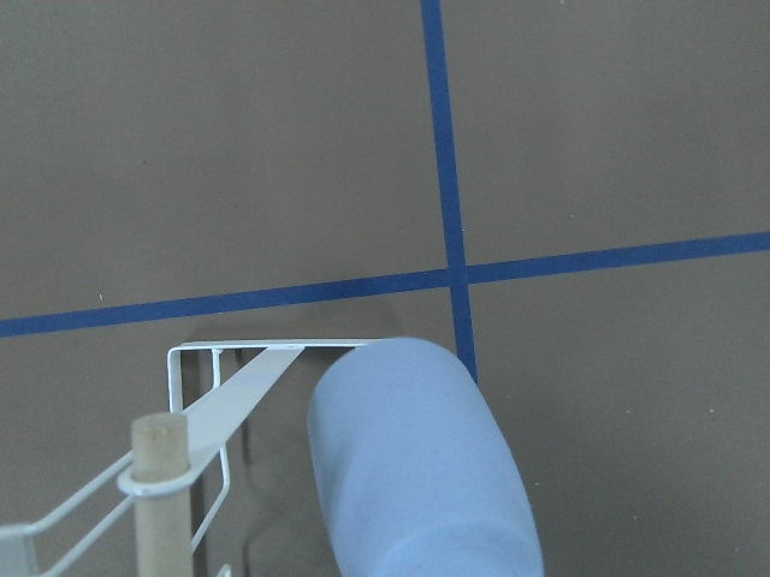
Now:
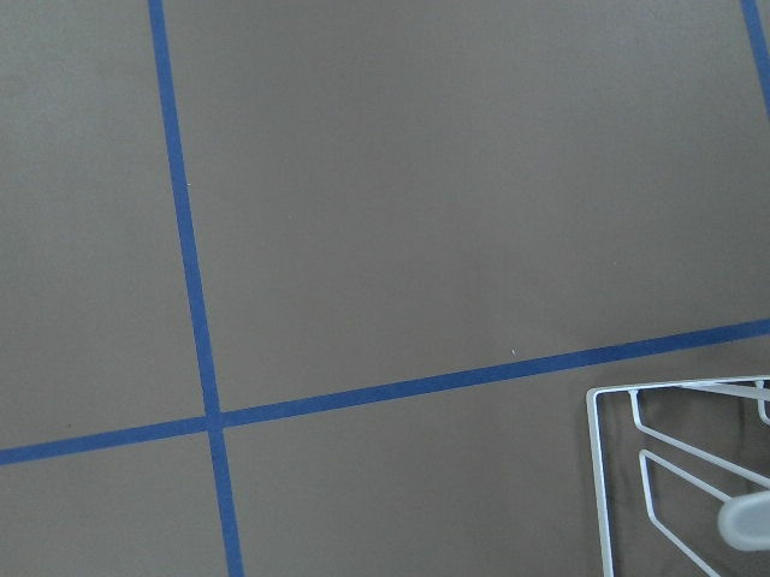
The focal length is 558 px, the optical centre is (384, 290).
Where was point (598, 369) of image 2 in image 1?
[194, 321]
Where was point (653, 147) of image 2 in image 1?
[276, 57]
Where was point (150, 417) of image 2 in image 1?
out of view
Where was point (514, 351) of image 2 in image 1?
[103, 295]
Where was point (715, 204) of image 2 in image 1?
[342, 135]
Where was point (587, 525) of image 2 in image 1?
hidden
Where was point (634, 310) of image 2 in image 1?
[239, 257]
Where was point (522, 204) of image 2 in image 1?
[118, 122]
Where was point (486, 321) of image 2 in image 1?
[73, 259]
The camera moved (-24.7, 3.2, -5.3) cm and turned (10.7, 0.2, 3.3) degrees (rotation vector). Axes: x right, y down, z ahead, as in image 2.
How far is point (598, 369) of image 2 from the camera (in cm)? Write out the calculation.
Match in image 1: (194, 321)
Lens distortion: small
Corrected for the turn = (194, 321) rotated by (-10.7, -0.2, -3.3) degrees = (191, 439)
Parallax in x = 191 - 598 = -407 px
Pixels from centre = 191 - 384 = -193 px
Depth = (focal length × move right - pixels from centre × move ahead) / parallax = (558 × (-24.7) - (-193) × (-5.3)) / (-407) = (-13782.6 - 1022.9) / (-407) = -14805.5 / (-407) = 36.4 cm
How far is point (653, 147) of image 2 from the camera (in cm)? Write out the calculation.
Match in image 1: (276, 57)
Lens distortion: small
Corrected for the turn = (276, 57) rotated by (-10.7, -0.2, -3.3) degrees = (270, 178)
Parallax in x = 270 - 653 = -383 px
Pixels from centre = 270 - 384 = -114 px
Depth = (focal length × move right - pixels from centre × move ahead) / parallax = (558 × (-24.7) - (-114) × (-5.3)) / (-383) = (-13782.6 - 604.2) / (-383) = -14386.8 / (-383) = 37.6 cm
